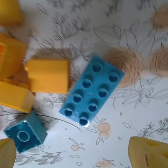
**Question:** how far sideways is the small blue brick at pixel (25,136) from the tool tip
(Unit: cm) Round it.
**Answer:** 5 cm to the left

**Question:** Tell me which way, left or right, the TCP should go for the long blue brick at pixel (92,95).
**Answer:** Right

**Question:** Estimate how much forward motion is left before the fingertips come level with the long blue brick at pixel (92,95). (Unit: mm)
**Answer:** 51 mm

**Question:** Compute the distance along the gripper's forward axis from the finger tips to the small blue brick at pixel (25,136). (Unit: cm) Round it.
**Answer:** 5 cm

